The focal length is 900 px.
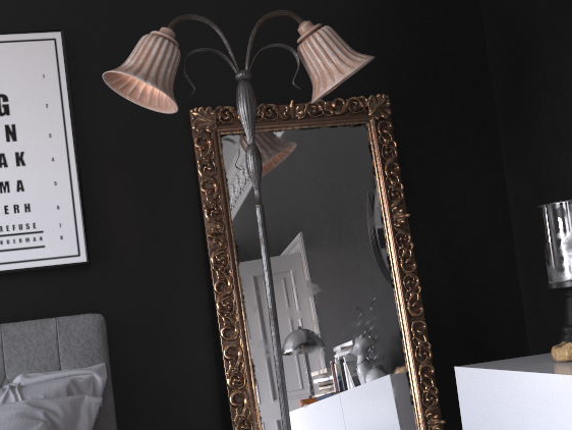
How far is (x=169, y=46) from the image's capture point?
11.5 feet

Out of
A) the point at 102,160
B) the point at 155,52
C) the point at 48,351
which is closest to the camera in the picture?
the point at 155,52

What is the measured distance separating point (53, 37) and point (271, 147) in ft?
3.65

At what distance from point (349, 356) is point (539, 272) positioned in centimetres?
102

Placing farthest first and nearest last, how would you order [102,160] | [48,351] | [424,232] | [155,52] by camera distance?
[424,232]
[102,160]
[48,351]
[155,52]

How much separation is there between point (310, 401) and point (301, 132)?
127 centimetres

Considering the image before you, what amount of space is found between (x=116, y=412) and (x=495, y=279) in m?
1.96

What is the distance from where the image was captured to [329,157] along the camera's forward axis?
4342mm

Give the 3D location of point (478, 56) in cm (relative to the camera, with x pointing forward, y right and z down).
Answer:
(467, 97, -80)

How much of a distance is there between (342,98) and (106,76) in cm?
135

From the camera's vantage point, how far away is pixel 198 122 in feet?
13.7

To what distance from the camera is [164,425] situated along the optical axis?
402cm

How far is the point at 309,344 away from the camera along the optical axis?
162 inches

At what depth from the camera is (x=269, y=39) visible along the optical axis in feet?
14.4

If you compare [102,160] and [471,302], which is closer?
[102,160]

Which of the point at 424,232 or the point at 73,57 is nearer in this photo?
the point at 73,57

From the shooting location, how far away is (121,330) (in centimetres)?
403

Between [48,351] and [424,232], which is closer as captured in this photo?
[48,351]

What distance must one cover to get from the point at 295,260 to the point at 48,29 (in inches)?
60.4

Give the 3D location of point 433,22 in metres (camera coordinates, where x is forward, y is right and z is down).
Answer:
(4.63, 0.74, -0.96)

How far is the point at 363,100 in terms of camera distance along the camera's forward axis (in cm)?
445

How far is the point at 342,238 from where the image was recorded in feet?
14.0

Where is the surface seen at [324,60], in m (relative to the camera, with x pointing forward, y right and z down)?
(3.66, 0.15, -0.61)
